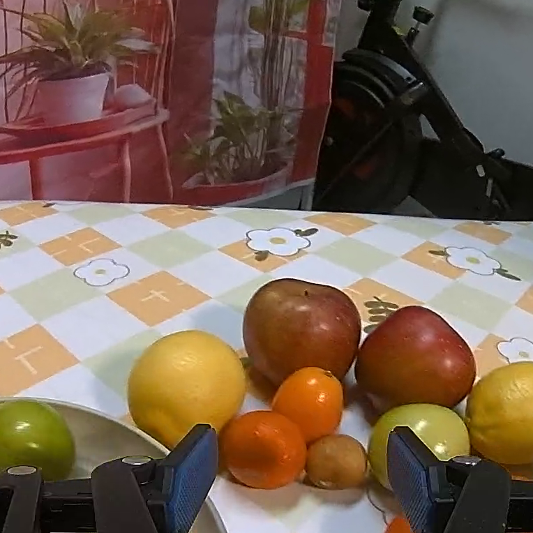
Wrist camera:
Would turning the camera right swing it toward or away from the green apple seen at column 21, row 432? away from
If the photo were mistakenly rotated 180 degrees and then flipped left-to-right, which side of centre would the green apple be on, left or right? left
